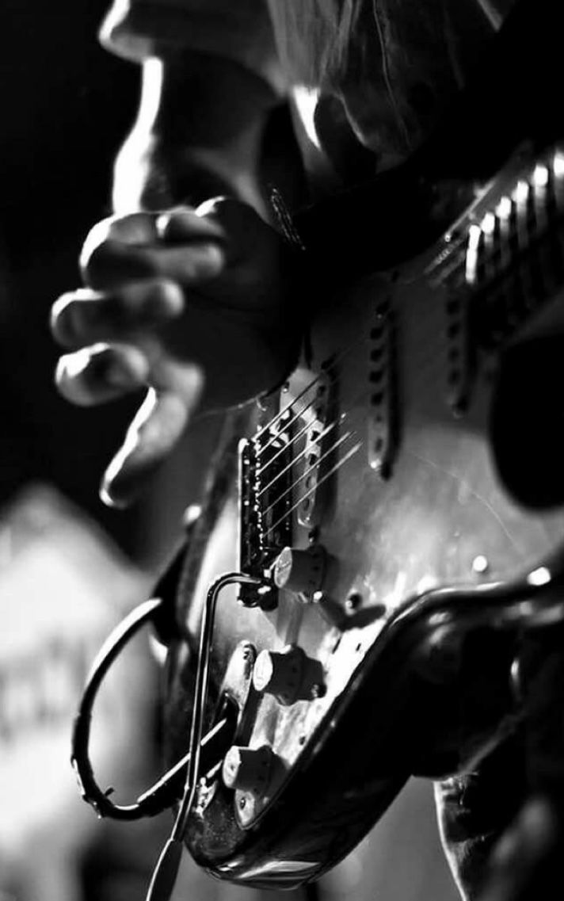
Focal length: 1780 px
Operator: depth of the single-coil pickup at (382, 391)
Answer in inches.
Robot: 29.5 inches
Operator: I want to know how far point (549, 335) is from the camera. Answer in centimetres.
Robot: 64.4 centimetres
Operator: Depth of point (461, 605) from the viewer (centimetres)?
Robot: 66.8 centimetres
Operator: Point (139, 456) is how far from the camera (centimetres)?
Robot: 85.1 centimetres
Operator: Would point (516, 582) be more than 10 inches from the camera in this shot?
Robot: yes
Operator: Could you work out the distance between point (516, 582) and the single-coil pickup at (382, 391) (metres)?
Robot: 0.138 metres
